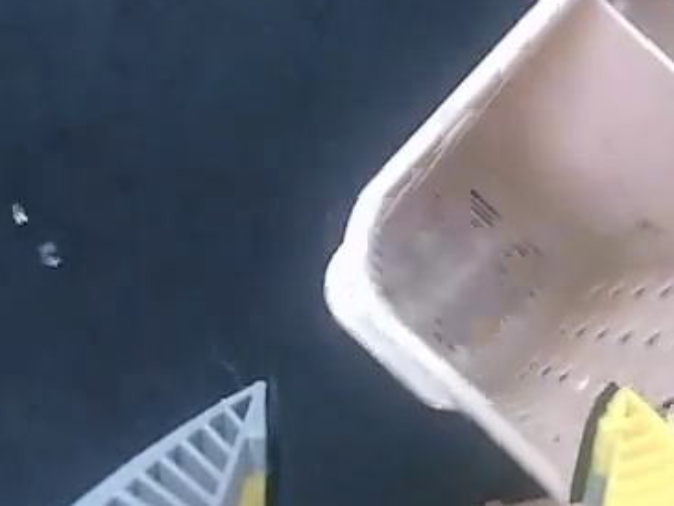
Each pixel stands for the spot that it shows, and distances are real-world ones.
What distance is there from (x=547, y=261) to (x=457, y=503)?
87mm

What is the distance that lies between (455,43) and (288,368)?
0.124 m

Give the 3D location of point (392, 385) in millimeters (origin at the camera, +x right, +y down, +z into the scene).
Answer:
(19, 44, 280)

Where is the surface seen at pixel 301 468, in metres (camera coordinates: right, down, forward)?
(-0.012, 0.072, 0.278)

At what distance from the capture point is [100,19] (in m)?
0.285

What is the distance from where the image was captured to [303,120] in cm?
28.4

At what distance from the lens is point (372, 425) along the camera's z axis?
280 millimetres

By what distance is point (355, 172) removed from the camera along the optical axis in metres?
0.284

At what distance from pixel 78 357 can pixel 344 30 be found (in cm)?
14.0

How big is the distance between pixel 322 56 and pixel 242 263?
75mm

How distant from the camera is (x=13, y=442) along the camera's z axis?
276mm

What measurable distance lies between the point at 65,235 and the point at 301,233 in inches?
3.06

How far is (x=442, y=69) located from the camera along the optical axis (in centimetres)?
28.6

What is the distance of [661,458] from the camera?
0.109m

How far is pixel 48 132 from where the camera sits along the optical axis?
0.282 metres

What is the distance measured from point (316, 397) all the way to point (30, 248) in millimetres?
106

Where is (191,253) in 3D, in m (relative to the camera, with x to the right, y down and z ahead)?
(-0.049, 0.000, 0.281)

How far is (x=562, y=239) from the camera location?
0.280m
